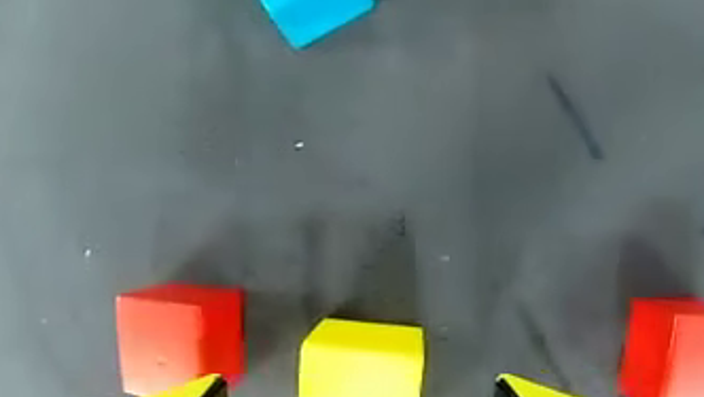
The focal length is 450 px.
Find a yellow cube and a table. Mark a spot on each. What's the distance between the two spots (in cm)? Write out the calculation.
Yellow cube: at (359, 389), depth ≈ 10.3 cm
Table: at (616, 45), depth ≈ 12.6 cm
Difference in the image plane ≈ 13.0 cm
Depth difference = 12.6 − 10.3 = 2.3 cm
Straight-line distance = √(difference in the image plane² + depth difference²) = √(13.0² + 2.3²) = 13.2 cm
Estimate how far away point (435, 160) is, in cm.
13.2
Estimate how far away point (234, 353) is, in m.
0.131
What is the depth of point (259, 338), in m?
0.138
